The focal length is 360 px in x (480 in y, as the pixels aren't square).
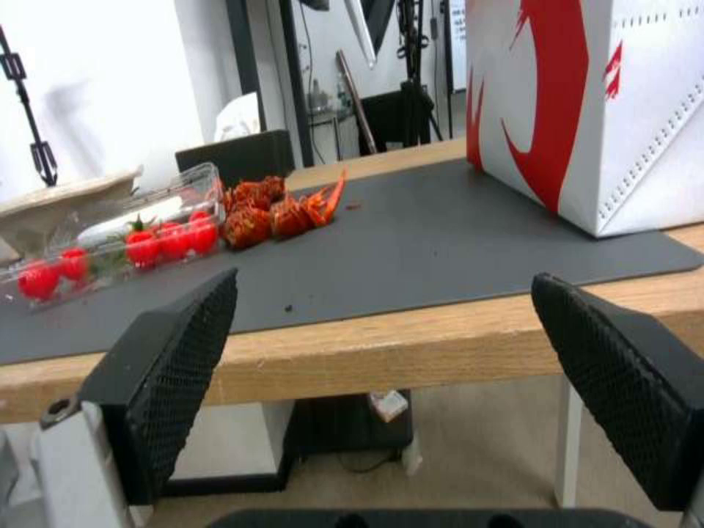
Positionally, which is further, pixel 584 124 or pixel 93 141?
pixel 93 141

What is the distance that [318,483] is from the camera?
114.8 centimetres

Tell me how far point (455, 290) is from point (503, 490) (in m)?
1.009

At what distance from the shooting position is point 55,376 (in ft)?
0.740

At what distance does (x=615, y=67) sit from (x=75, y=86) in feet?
3.524

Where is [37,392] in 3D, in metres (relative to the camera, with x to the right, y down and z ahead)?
(-0.204, 0.061, 0.226)

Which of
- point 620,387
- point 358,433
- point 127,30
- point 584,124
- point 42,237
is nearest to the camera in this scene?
point 620,387

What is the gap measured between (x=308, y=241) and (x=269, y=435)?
0.922 m

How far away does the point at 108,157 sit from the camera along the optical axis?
0.887m

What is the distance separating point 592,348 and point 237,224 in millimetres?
323

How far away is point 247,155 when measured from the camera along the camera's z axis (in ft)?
2.447

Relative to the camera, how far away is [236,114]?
2.558 feet

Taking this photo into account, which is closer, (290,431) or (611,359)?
(611,359)

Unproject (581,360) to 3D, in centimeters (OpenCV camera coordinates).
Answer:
(6.2, 1.9, 9.6)

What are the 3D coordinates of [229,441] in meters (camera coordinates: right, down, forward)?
(-0.405, 0.431, 1.155)

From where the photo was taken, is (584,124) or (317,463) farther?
(317,463)

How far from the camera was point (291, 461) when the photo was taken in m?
1.225

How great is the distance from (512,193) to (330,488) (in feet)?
3.291

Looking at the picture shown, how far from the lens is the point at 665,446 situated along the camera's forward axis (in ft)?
0.234

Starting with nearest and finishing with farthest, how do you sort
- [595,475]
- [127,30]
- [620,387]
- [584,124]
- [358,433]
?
[620,387] < [584,124] < [127,30] < [595,475] < [358,433]

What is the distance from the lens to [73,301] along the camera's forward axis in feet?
1.108

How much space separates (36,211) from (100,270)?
0.670 ft

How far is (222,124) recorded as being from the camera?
792mm
